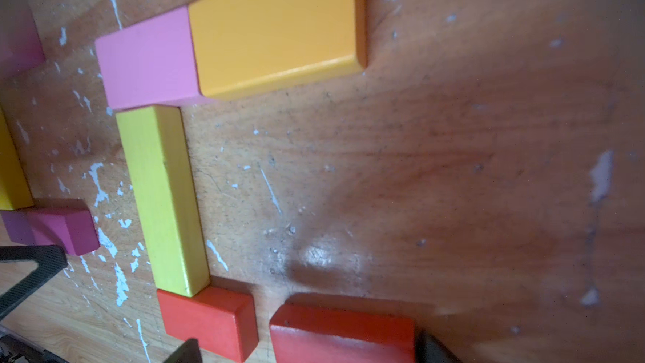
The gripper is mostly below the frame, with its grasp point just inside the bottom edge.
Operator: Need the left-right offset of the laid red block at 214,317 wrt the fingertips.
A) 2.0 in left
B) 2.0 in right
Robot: A) 2.0 in left
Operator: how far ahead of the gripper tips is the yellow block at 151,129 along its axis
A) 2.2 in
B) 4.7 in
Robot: A) 2.2 in
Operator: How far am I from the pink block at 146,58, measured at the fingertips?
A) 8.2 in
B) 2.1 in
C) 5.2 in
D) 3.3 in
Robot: C) 5.2 in
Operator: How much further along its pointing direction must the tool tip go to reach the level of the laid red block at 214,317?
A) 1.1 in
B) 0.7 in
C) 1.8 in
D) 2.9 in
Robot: A) 1.1 in
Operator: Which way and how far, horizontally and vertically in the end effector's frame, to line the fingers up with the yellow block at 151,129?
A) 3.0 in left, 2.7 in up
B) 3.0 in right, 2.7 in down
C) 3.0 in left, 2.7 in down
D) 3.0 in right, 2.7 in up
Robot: A) 3.0 in left, 2.7 in up
